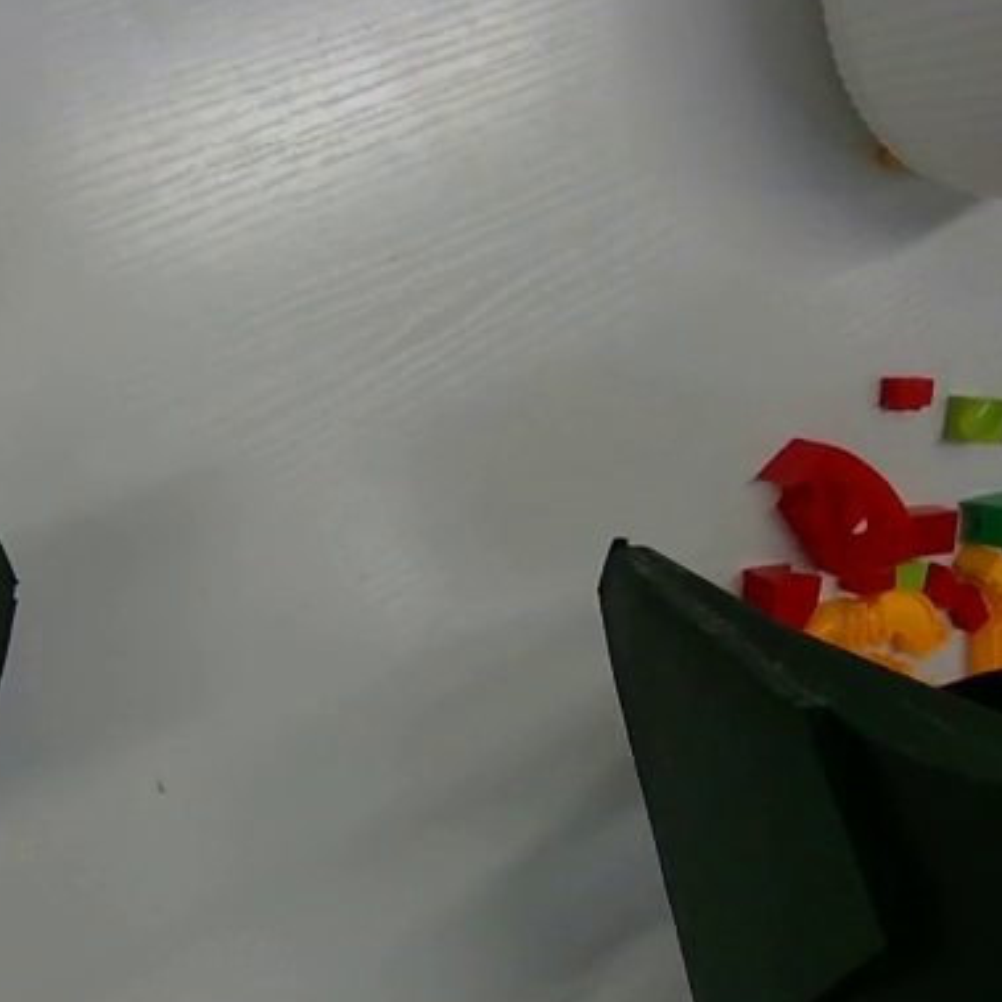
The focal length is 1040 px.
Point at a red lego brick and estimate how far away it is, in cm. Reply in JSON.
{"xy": [781, 590], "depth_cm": 34.0}
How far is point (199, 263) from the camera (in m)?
0.268
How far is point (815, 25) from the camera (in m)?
0.322
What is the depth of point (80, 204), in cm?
25.6
